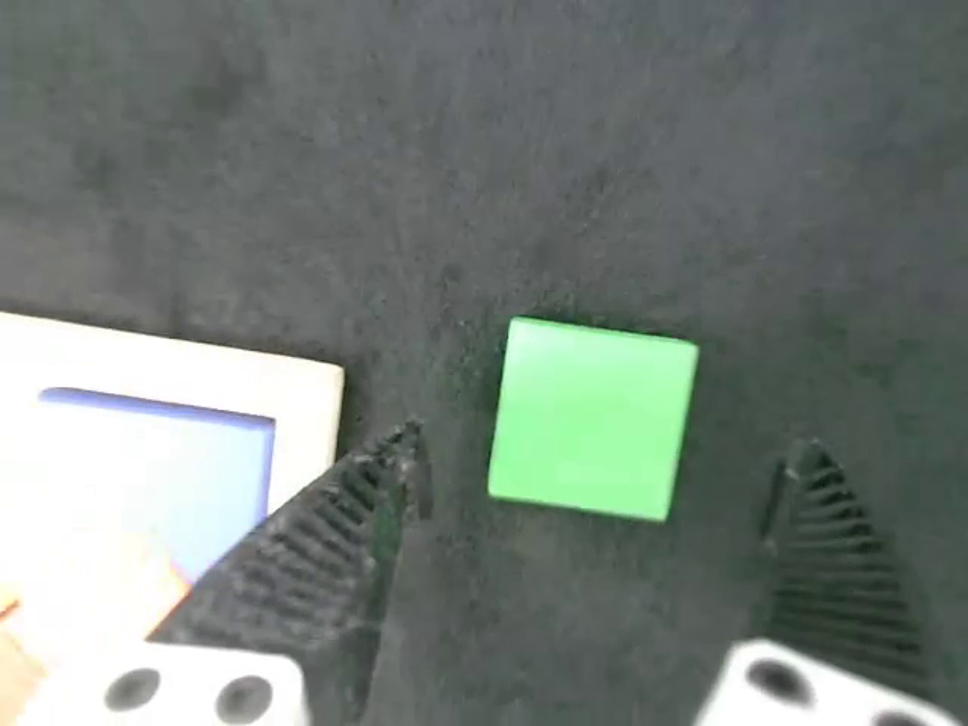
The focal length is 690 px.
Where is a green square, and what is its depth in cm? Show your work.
Pixel: (593, 409)
Endpoints: (500, 406), (682, 432)
Apparent size = √((682 - 500)² + (432 - 406)²) = 184 px
True size ≈ 3.4 cm
Depth = focal length · true size / apparent size = 690 · 3.4 / 184 = 12.8 cm
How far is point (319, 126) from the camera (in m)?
0.13
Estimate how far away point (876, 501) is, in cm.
14.9
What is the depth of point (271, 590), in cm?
8.8
